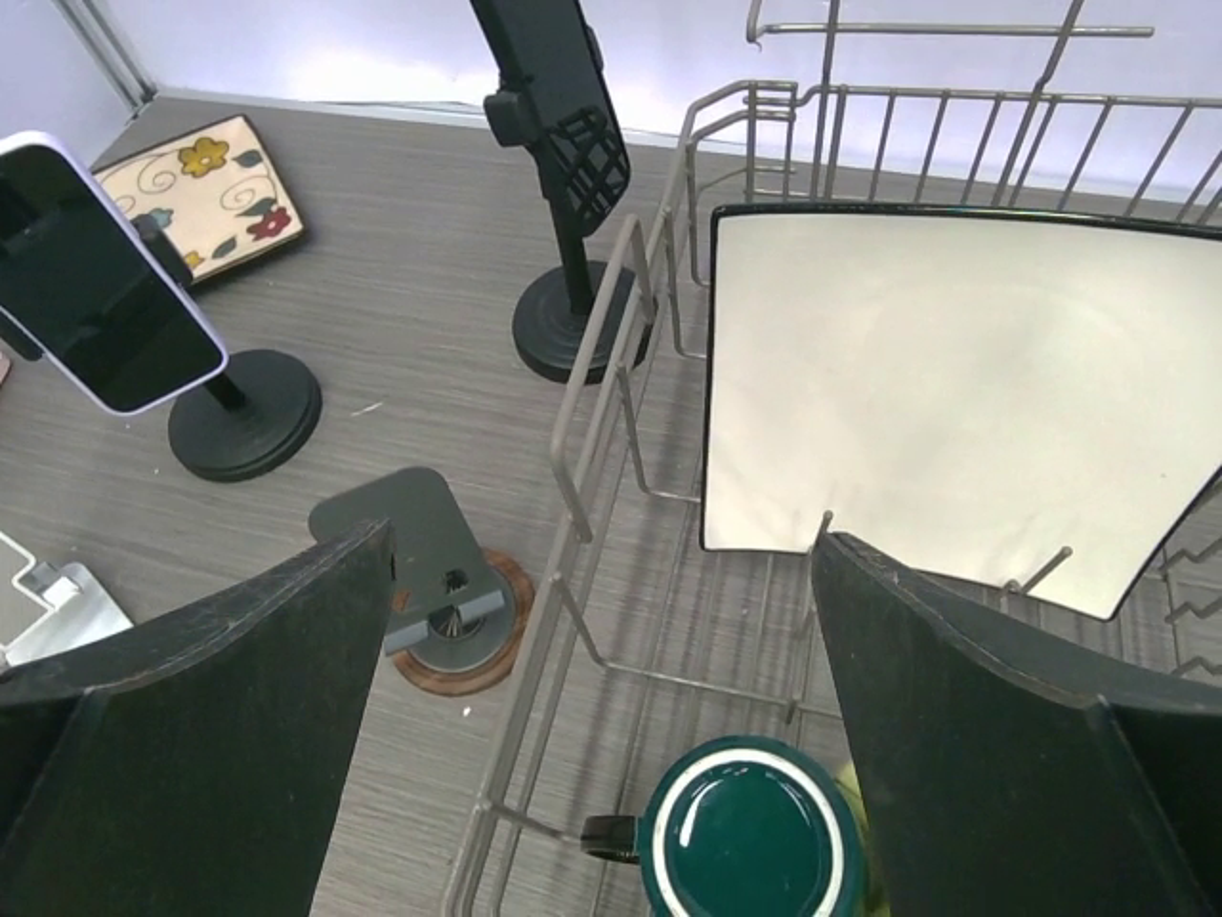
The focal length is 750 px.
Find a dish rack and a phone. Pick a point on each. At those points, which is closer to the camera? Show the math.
Dish rack: pixel (663, 644), depth ≈ 43.9 cm
Phone: pixel (86, 291), depth ≈ 37.9 cm
Comparison: 37.9 < 43.9
Answer: phone
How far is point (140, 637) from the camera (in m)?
0.088
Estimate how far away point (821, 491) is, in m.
0.373
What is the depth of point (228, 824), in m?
0.087
